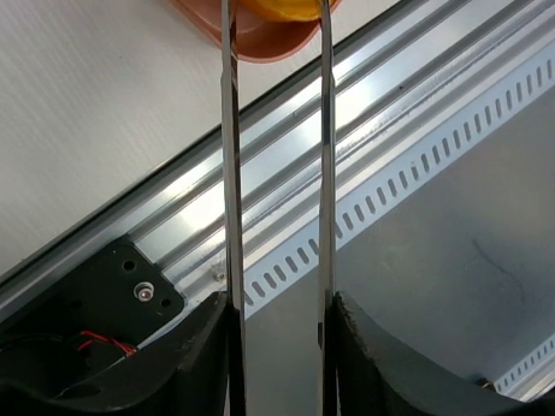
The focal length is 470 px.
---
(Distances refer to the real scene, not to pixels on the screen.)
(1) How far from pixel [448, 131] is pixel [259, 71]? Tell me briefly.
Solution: The distance is about 6.6 in.
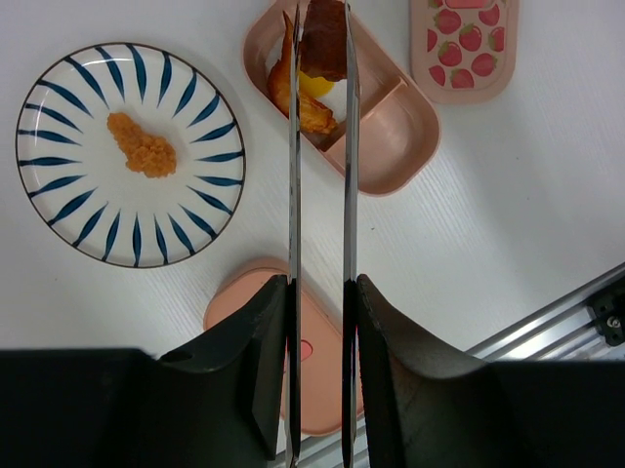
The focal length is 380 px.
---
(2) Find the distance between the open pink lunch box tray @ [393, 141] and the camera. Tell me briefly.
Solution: Looks like 14.8 in.
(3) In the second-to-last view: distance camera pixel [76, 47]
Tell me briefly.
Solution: 9.6 in or so.
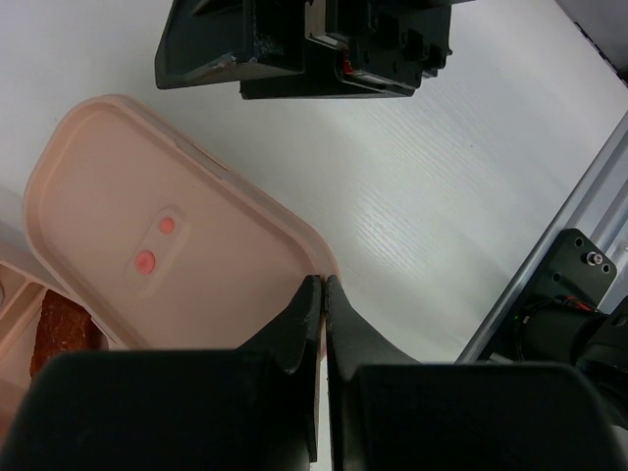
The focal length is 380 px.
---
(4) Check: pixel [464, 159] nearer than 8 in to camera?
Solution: no
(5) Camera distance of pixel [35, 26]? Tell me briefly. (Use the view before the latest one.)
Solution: Roughly 12.9 in.
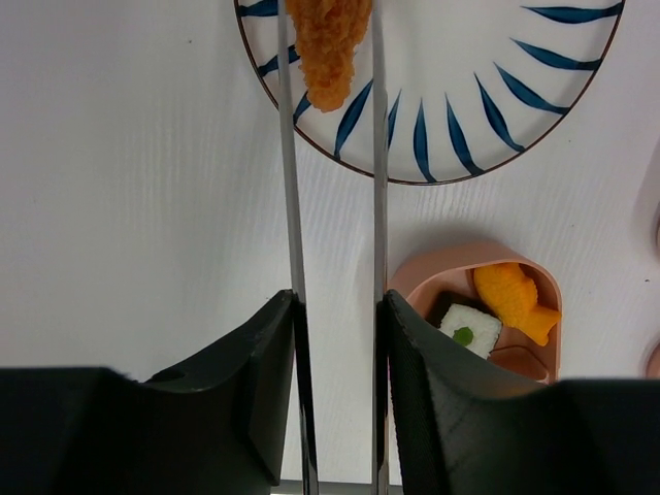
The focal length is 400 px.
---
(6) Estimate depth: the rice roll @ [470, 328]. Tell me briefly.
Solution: That's 10.0 in.
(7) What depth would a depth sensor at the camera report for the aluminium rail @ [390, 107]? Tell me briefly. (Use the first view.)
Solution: The depth is 13.4 in.
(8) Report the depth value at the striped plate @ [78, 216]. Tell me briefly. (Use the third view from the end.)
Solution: Maybe 14.2 in.
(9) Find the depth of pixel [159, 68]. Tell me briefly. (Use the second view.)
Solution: Looks like 13.3 in.
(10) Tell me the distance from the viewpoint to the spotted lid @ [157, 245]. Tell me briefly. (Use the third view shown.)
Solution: Depth: 7.0 in.
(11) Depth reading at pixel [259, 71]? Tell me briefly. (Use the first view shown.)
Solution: That's 11.4 in.
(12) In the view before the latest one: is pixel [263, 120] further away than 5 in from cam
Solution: yes
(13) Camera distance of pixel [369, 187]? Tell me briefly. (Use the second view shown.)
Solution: Pixel [369, 187] sits about 14.6 in away.
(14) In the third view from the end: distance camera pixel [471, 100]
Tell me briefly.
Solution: It's 14.5 in away.
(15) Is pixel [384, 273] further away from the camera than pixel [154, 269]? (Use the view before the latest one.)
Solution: yes
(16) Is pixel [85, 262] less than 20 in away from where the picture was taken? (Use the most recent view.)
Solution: yes
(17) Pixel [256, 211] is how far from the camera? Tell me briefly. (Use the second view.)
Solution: Looks like 15.1 in.
